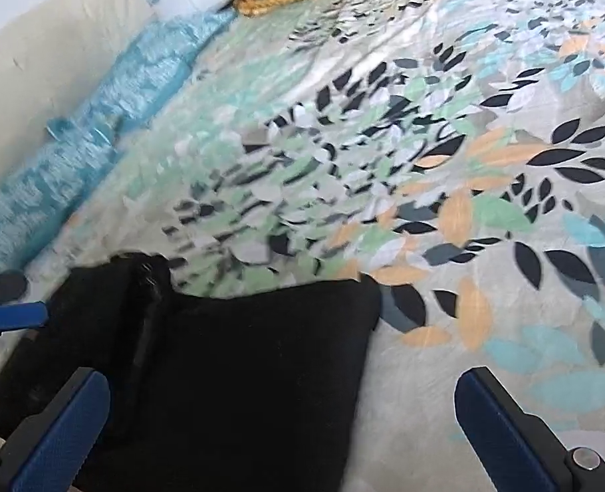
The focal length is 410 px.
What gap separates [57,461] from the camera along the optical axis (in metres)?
0.069

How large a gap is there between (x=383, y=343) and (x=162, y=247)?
1.084ft

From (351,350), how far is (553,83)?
31.0 centimetres

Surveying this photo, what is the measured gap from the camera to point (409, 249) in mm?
274

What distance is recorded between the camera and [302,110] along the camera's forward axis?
1.757ft

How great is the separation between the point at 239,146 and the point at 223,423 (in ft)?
1.380

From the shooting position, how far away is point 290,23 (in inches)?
38.06

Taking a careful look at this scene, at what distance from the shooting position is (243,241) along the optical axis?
39.3cm

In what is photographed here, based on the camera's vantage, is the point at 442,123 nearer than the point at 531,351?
No

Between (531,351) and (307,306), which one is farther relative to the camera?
(307,306)

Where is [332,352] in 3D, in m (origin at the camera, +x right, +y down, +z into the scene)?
(0.018, 0.062, 0.236)

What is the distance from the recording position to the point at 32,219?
755mm

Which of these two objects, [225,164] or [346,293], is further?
[225,164]

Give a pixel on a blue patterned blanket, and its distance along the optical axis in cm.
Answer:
(101, 128), 89.6 cm

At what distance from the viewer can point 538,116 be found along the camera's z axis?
0.977 feet

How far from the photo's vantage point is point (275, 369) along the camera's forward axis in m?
0.247

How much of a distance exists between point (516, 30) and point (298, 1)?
2.932ft

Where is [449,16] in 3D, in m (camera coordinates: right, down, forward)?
(0.221, -0.339, 0.512)
